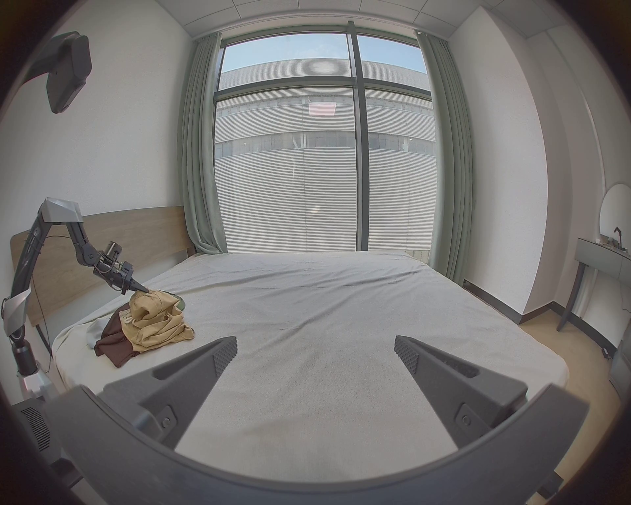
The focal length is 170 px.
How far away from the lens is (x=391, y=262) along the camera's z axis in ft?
3.75

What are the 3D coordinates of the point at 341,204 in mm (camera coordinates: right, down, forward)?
(248, -449, 1545)

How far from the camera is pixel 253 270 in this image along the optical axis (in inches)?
42.33

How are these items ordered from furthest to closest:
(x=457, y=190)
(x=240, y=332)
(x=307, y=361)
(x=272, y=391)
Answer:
(x=457, y=190)
(x=240, y=332)
(x=307, y=361)
(x=272, y=391)

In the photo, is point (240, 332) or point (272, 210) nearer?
point (240, 332)

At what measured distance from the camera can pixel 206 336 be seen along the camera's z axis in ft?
1.56

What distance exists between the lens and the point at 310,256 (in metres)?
1.35

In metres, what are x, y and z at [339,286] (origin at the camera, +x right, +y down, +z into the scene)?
(0.123, 0.167, 0.823)

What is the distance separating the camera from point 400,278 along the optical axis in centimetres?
88.8

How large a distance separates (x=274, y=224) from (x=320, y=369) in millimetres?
1393

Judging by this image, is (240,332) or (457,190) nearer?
(240,332)

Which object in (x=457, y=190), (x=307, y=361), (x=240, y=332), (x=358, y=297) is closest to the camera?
(x=307, y=361)

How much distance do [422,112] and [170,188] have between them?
98.79 inches

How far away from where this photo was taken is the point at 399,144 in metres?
1.31

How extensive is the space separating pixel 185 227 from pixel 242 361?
1.47 meters

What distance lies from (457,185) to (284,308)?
1752mm

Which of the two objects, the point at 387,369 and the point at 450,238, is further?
the point at 450,238

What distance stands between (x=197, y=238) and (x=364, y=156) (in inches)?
64.91

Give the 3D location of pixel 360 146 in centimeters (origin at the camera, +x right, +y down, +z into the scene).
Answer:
(39.3, -93.0, 130.9)

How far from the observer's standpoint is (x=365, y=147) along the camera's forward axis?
4.202ft

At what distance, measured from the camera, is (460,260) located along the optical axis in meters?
1.34

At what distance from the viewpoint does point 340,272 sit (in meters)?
1.01

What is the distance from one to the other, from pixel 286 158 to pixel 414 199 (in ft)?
4.12
